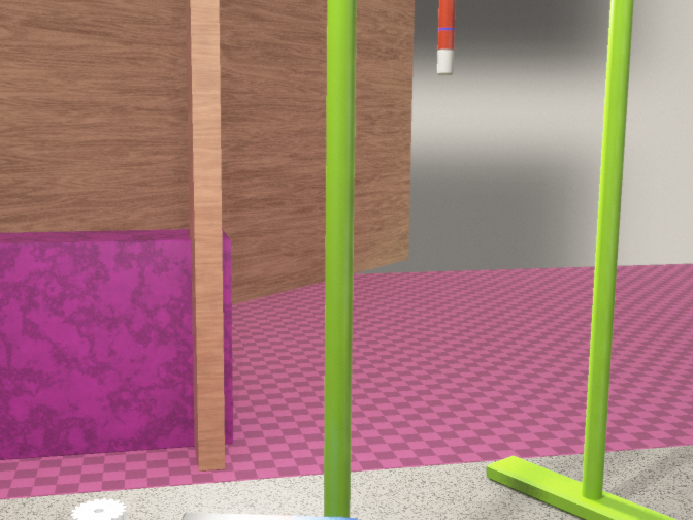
distance from camera to the spot at column 33, row 279 (meters):
2.21
depth of the spot at column 349, row 396 (meters):
0.42
the spot at column 79, row 416 distance from viewpoint (meters):
2.29
the spot at column 110, row 517 z distance from camera (meters):
0.54
